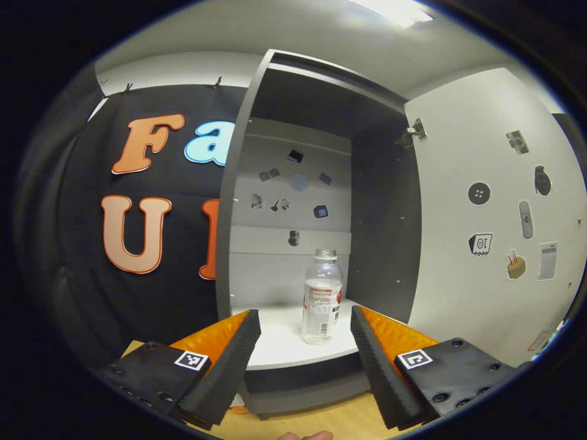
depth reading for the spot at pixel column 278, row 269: 493 mm
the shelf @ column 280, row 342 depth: 285 mm
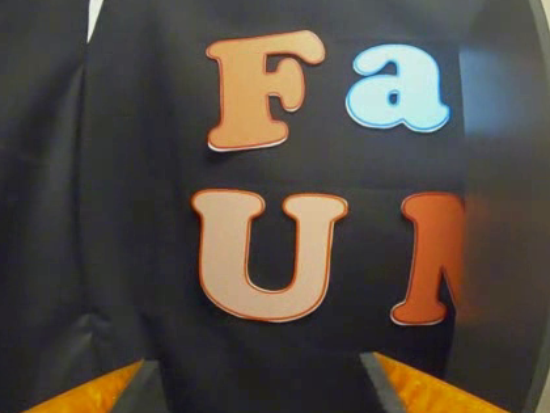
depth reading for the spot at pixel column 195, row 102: 889 mm
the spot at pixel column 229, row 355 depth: 847 mm
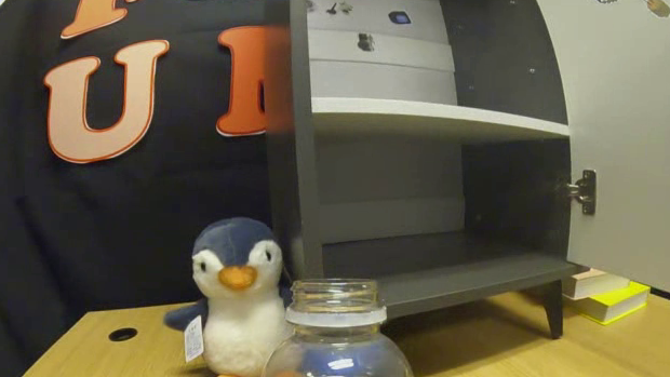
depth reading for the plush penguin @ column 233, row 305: 343 mm
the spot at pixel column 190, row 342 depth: 336 mm
